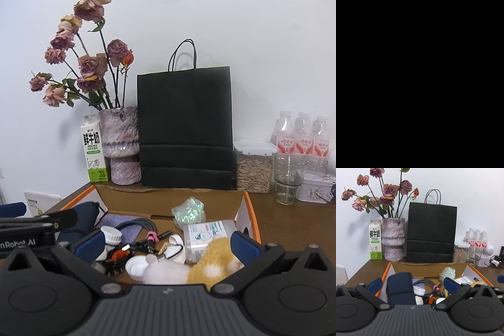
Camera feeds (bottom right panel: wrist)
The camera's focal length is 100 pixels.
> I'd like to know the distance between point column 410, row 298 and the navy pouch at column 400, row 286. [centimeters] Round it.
Approximately 4 centimeters
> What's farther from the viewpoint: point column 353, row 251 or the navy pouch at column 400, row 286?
Point column 353, row 251
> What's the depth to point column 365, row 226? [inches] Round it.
Approximately 23 inches
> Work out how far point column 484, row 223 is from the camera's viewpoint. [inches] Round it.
Approximately 23 inches
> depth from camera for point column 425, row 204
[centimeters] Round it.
Approximately 46 centimeters
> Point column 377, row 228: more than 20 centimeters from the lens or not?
Yes
